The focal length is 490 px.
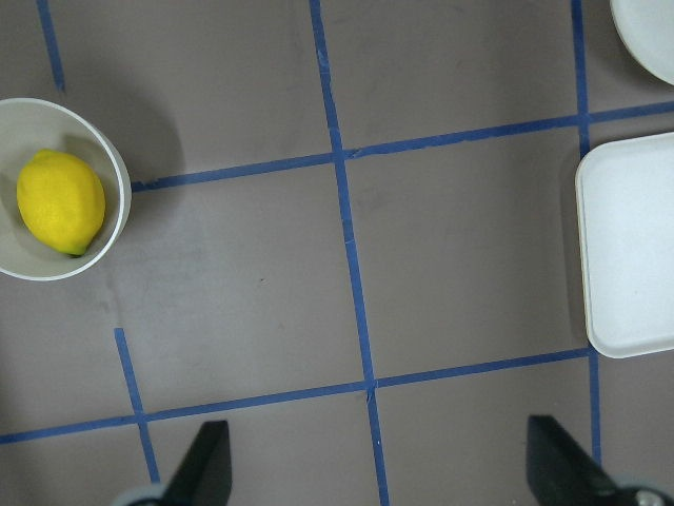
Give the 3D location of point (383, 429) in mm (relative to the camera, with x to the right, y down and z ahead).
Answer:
(48, 191, 529)

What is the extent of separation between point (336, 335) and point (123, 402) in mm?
236

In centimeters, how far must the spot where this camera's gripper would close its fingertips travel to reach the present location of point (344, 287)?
33.8

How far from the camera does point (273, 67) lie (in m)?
0.455

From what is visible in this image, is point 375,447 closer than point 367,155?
No

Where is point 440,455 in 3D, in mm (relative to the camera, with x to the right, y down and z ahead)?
(111, 222, 537)

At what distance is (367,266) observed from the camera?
0.494 meters

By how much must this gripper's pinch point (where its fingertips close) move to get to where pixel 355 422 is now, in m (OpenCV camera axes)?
(0.006, 0.124, 0.366)

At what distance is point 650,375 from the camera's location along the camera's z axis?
52.4cm

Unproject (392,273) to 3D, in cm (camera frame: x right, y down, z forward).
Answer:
(5.4, 2.1, 49.6)

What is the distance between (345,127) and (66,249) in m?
0.276

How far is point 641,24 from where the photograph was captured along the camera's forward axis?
17.70 inches

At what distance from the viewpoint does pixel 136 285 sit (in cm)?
49.2

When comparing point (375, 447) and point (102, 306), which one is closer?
point (102, 306)

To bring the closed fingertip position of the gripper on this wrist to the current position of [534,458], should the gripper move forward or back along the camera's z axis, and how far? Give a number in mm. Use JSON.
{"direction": "back", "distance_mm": 20}

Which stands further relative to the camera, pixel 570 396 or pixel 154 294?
pixel 570 396

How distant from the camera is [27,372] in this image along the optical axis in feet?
1.665

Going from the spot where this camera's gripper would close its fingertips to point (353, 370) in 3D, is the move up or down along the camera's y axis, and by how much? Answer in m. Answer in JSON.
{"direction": "down", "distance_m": 0.066}

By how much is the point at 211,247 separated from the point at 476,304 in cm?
27.5

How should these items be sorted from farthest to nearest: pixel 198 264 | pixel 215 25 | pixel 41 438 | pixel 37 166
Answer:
1. pixel 41 438
2. pixel 198 264
3. pixel 215 25
4. pixel 37 166

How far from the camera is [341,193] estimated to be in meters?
0.479

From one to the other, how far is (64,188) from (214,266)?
0.148 m

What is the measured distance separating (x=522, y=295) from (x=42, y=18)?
0.529 metres

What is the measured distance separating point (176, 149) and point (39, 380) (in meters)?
0.283

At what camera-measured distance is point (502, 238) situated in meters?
0.492

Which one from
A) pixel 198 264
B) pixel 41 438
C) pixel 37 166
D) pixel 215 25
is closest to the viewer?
pixel 37 166

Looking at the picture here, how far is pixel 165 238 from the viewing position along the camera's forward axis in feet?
1.588
